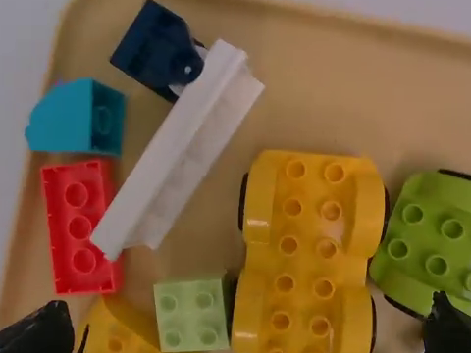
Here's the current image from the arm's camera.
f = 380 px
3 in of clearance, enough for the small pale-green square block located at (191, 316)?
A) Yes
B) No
A) Yes
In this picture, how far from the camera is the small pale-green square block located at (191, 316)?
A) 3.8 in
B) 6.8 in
B) 6.8 in
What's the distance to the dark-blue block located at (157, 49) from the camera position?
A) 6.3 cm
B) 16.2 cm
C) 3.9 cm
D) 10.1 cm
B) 16.2 cm
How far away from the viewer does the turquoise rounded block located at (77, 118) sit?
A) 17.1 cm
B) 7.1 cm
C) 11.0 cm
A) 17.1 cm
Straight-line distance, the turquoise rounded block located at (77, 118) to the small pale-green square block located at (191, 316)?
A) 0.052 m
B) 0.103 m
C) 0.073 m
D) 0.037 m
B) 0.103 m
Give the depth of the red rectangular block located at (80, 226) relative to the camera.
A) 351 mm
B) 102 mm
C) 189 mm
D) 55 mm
C) 189 mm
